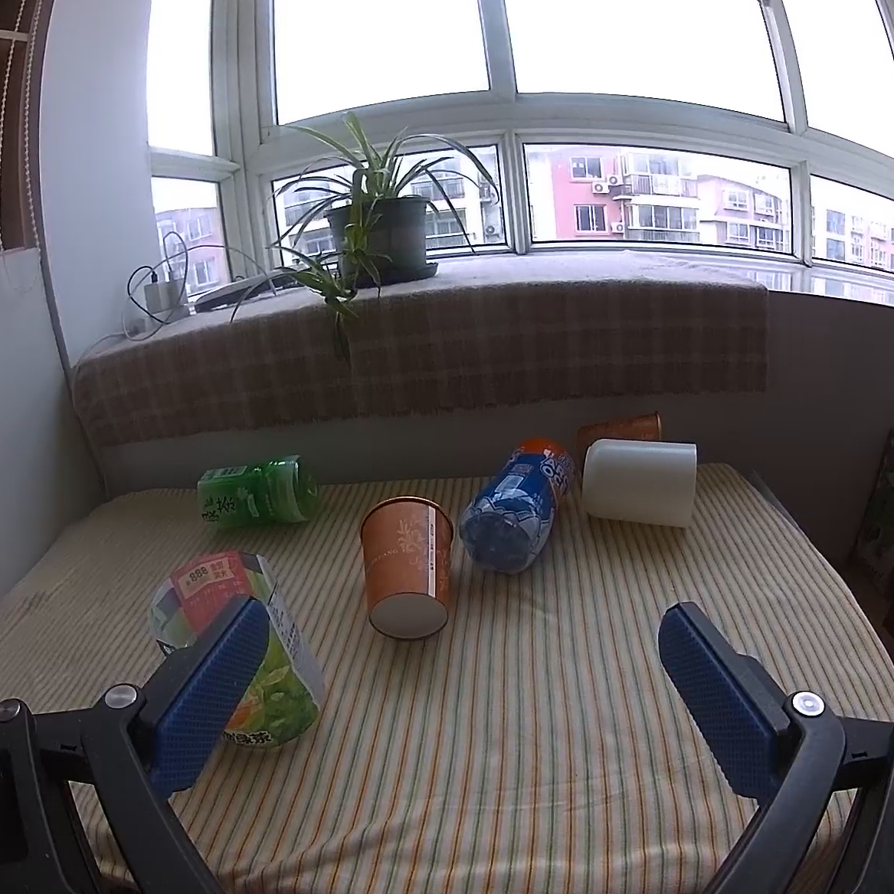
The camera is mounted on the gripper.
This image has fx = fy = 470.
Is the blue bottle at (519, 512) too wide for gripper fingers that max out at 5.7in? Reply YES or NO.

NO

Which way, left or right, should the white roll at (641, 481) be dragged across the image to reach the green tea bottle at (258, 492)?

Left

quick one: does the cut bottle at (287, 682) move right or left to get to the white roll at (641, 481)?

Right

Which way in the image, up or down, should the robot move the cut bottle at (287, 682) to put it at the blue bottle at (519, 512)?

Up

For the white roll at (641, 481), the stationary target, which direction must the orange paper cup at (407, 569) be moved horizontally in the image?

Right

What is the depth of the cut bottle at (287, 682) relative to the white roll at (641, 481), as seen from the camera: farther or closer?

Closer

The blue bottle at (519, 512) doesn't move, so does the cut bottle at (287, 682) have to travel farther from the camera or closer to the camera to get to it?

Farther

